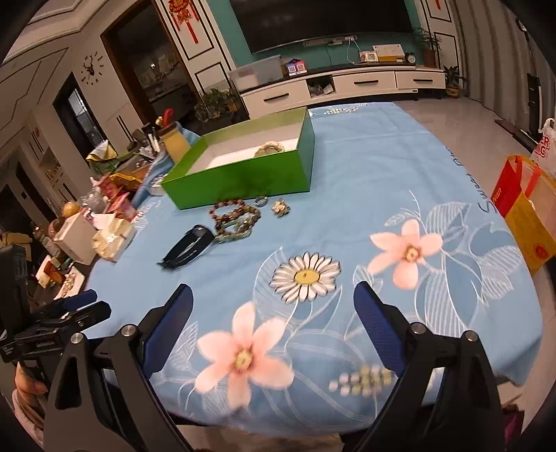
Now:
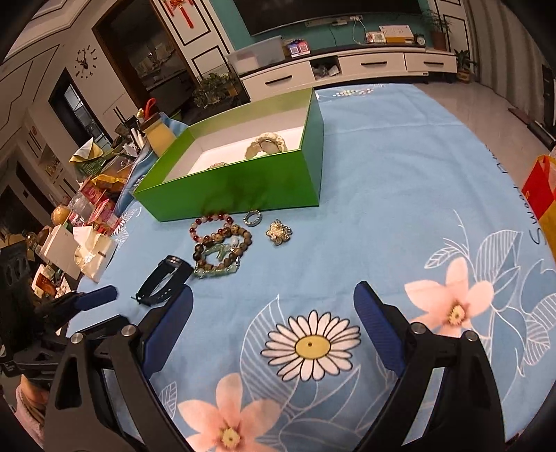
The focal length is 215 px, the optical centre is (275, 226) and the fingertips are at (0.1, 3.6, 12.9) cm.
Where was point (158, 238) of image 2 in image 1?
[179, 221]
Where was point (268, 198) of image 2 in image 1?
[272, 187]
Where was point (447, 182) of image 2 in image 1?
[406, 172]
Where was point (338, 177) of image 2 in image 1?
[325, 173]
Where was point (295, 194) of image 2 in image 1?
[292, 184]
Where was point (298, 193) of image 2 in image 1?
[294, 184]
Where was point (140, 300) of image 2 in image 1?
[166, 264]
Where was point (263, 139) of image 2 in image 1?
[268, 146]
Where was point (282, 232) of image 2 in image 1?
[283, 207]
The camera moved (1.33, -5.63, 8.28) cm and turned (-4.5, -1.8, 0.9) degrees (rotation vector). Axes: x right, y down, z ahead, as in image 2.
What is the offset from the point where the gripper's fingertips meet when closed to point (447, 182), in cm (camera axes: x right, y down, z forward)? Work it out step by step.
In image 1: (406, 172)
Lens distortion: noticeable, but triangulation still works here
Corrected for the turn = (406, 172) rotated by (4.5, 1.8, -0.9) degrees = (418, 150)
Disparity in y = 150 - 182 = -32 px
Pixels from centre = 150 - 226 = -76 px
Depth = (focal length × move down - pixels from centre × move ahead) / disparity = (215 × (-5.63) - (-76) × 8.28) / (-32) = (-1210.45 - (-629.28)) / (-32) = -581.17 / (-32) = 18.2 cm
Right of the camera ≈ 19.6 cm
Down from the camera ≈ -5.0 cm
From the fingertips = (right, down, depth) - fingertips = (19.6, -5.0, 18.2) - (0.1, 3.6, 12.9) = (19.5, -8.6, 5.3) cm
Between the fingers? no
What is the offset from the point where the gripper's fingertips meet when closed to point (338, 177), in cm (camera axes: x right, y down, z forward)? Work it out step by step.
In image 1: (325, 173)
Lens distortion: small
Corrected for the turn = (325, 173) rotated by (4.5, 1.8, -0.9) degrees = (332, 153)
Disparity in y = 153 - 177 = -24 px
Pixels from centre = 153 - 226 = -73 px
Depth = (focal length × move down - pixels from centre × move ahead) / disparity = (215 × (-5.63) - (-73) × 8.28) / (-24) = (-1210.45 - (-604.44)) / (-24) = -606.01 / (-24) = 25.3 cm
Right of the camera ≈ 7.9 cm
Down from the camera ≈ -6.0 cm
From the fingertips = (right, down, depth) - fingertips = (7.9, -6.0, 25.3) - (0.1, 3.6, 12.9) = (7.8, -9.6, 12.4) cm
Between the fingers? no
